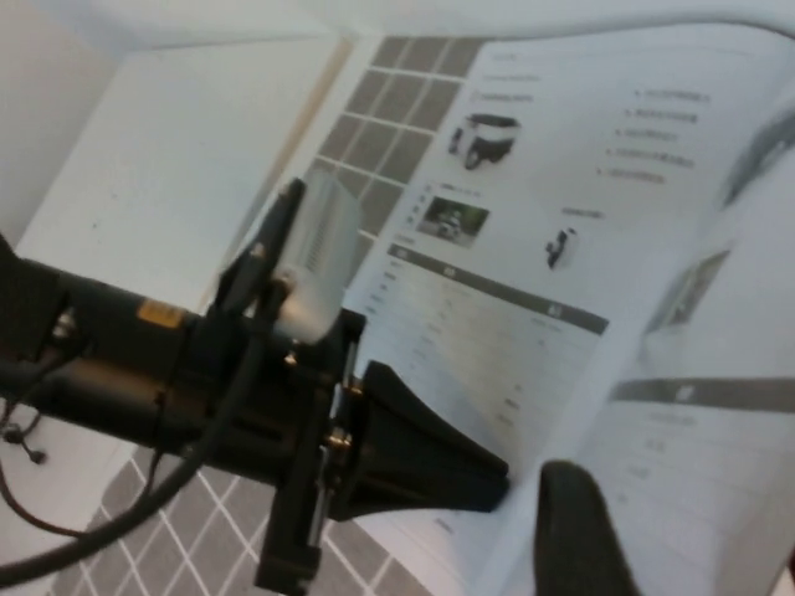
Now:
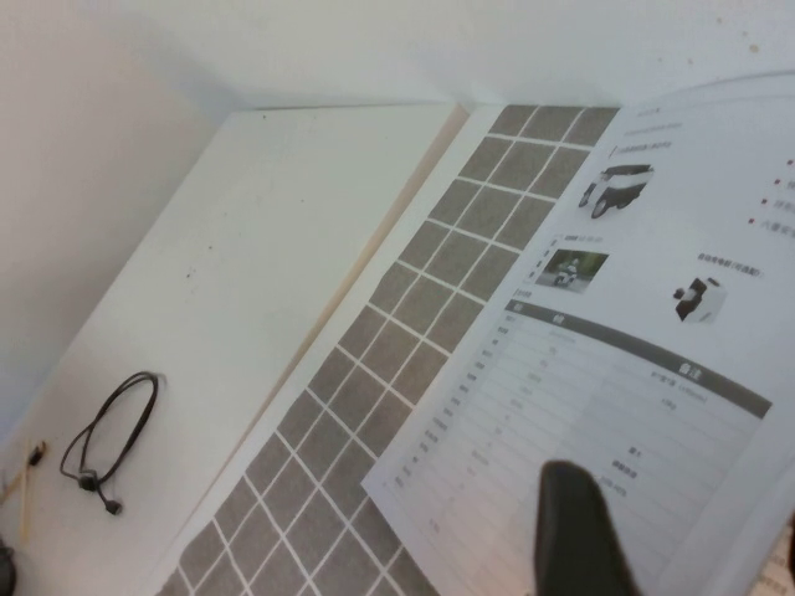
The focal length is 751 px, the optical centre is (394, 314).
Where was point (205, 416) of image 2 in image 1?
hidden
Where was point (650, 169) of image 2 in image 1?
[516, 124]
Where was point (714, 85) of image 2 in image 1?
[570, 40]
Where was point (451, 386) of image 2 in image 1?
hidden
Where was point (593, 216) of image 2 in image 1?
[466, 167]
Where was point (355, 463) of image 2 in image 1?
hidden
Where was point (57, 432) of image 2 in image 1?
out of view
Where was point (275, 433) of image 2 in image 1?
hidden
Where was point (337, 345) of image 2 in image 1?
hidden
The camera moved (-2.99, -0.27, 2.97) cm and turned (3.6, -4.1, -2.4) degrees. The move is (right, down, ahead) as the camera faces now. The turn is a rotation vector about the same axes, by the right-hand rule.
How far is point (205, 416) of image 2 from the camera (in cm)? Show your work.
Same point in image 1: hidden, so can't triangulate
Estimated depth: about 64.1 cm
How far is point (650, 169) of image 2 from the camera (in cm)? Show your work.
Same point in image 1: (516, 124)
Lens distortion: small
Corrected for the turn = (516, 124) rotated by (-3.6, 4.1, 2.4) degrees = (577, 177)
Shift in x = 577 - 650 = -73 px
Pixels from centre = 577 - 394 = 183 px
Depth = (focal length * move right - pixels from centre * move ahead) / shift = (751 * (-2.99) - 183 * 2.97) / (-73) = (-2245.49 - 543.51) / (-73) = -2789 / (-73) = 38.2 cm
